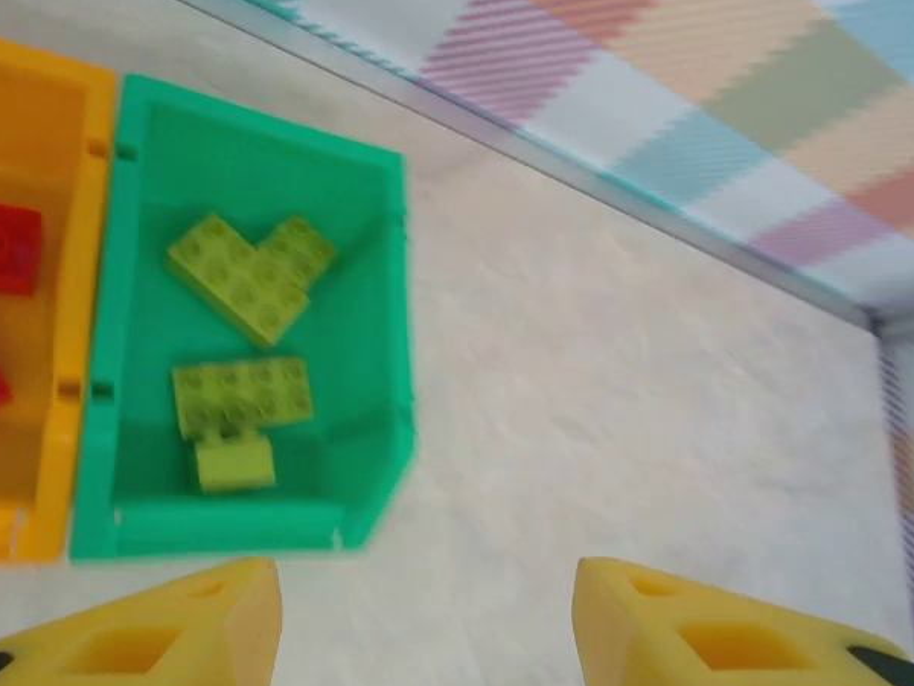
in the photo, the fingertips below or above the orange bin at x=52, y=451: below
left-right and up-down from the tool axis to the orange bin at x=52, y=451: left 12 centimetres; down 4 centimetres
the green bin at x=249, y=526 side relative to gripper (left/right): left
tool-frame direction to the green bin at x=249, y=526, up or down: down
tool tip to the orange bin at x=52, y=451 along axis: 9 centimetres
